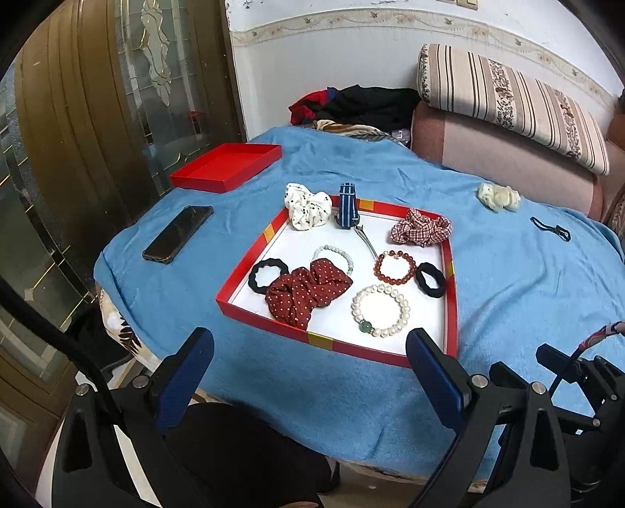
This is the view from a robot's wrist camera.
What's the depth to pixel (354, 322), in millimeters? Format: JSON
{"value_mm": 254}
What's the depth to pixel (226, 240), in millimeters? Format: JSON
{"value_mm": 377}
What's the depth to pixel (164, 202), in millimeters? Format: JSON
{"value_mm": 519}
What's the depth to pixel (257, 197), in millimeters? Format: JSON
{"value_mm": 469}
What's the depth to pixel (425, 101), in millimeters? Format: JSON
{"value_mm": 541}
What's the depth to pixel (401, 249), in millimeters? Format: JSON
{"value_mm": 331}
